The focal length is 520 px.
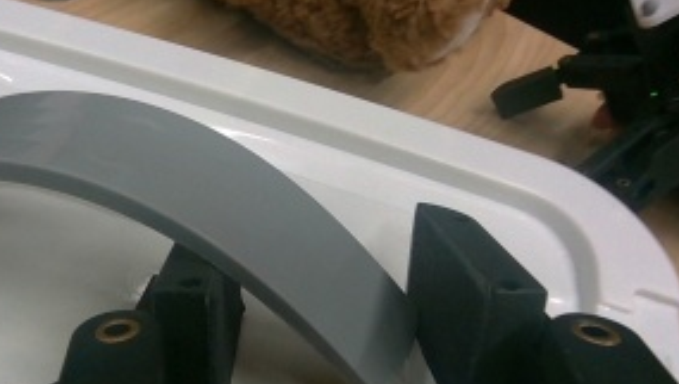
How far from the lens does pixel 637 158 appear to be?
0.28m

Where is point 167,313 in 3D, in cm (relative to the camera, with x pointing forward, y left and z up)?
(7.2, 2.5, -1.8)

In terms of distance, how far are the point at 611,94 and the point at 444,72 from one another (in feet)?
0.36

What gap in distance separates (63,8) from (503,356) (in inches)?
16.38

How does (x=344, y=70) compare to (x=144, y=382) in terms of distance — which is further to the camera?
(x=344, y=70)

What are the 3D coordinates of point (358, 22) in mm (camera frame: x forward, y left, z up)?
(343, -11, 108)

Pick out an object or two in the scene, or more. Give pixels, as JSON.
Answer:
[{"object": "grey handle", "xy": [132, 177]}, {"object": "white lid", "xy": [511, 194]}]

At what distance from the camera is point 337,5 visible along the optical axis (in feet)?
1.11

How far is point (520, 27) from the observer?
1.490 feet

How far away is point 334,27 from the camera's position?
346 mm

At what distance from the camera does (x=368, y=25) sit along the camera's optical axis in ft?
1.03

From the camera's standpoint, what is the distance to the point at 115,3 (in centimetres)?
39.3

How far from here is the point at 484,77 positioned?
1.324 feet

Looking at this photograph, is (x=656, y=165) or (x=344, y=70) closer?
(x=656, y=165)

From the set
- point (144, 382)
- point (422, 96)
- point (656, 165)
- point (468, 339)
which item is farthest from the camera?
point (422, 96)

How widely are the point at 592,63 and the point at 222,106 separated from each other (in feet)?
0.82

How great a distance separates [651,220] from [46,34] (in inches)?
13.38

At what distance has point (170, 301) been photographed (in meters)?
0.07
